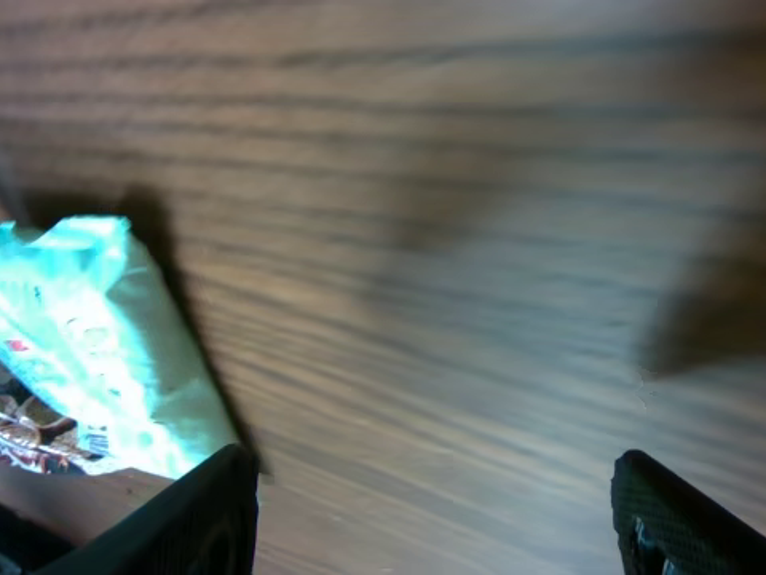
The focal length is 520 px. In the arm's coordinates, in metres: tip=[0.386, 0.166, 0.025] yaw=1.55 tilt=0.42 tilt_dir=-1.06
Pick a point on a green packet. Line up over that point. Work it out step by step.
Green packet: pixel (58, 296)
Spot straight below the gripper: (497, 364)
Gap right in the picture ≈ -0.105 m
Gap up in the picture ≈ 0.008 m
Picture right, in the arm's axes = (cos(yaw), sin(yaw)) = (cos(1.55), sin(1.55)) = (0.021, 1.000)
Picture up, in the arm's axes = (-sin(yaw), cos(yaw)) = (-1.000, 0.021)
Move = gap right × picture right + gap up × picture up = -0.105 × (0.021, 1.000) + 0.008 × (-1.000, 0.021) = (-0.010, -0.105) m
Goal = tip + move = (0.386, 0.166) + (-0.010, -0.105) = (0.376, 0.061) m
Distance to move = √((-0.010)² + (-0.105)²) = 0.105 m
Already lined up (within 0.02 m)? 0.105 ≥ 0.02, so no
